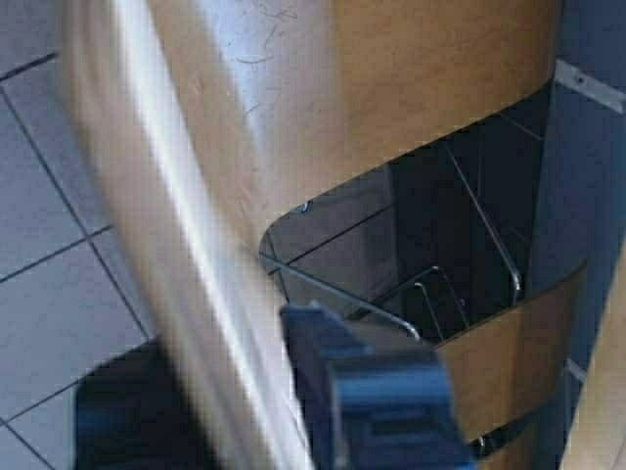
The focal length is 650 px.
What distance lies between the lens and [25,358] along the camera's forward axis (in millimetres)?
1002

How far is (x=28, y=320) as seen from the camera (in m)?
0.977

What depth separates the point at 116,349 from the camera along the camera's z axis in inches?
43.39

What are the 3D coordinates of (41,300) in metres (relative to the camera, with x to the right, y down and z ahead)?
(-0.409, 0.071, 0.978)

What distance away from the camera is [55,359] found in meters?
1.032

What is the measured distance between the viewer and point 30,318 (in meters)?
0.977

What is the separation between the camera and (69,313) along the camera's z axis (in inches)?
39.90

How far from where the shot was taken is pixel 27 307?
96.9 cm

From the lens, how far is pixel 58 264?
0.972m

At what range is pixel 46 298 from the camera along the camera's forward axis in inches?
38.66
